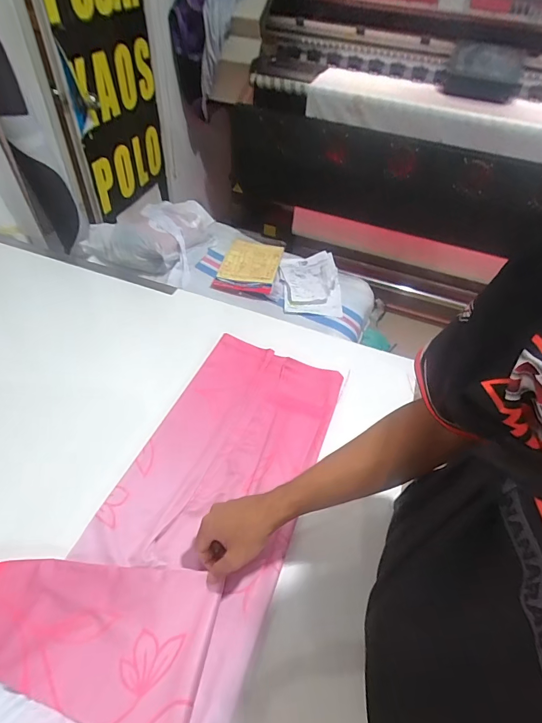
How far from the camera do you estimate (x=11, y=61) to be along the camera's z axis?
3.751 feet

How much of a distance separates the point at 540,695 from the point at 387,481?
282 mm

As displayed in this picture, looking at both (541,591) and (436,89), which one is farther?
(436,89)

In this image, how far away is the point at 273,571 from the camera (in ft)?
1.730

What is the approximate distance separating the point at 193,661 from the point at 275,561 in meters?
0.151

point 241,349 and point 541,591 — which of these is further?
point 241,349

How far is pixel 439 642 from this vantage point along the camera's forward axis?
0.279m

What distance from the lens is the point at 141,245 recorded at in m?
1.020

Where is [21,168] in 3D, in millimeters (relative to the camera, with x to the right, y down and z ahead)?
(-769, -594, 1165)

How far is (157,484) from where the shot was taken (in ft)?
1.979

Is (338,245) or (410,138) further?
(338,245)

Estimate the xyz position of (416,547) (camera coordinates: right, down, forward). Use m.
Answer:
(0.125, 0.160, 0.326)

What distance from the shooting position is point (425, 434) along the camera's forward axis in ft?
1.526

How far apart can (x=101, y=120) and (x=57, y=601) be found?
182.6cm

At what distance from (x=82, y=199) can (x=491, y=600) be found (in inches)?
70.40

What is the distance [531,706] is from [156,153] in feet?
8.264

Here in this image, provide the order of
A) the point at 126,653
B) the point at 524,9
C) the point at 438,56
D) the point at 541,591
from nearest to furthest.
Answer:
the point at 541,591, the point at 126,653, the point at 524,9, the point at 438,56

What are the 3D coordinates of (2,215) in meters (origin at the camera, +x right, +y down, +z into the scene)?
(-0.789, -0.427, 1.110)

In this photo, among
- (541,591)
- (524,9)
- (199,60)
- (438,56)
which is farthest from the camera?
(199,60)

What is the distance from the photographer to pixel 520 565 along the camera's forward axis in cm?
21.8

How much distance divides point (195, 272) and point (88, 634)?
85.7cm

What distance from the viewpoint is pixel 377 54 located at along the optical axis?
1.640 meters

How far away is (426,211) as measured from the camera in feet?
5.126
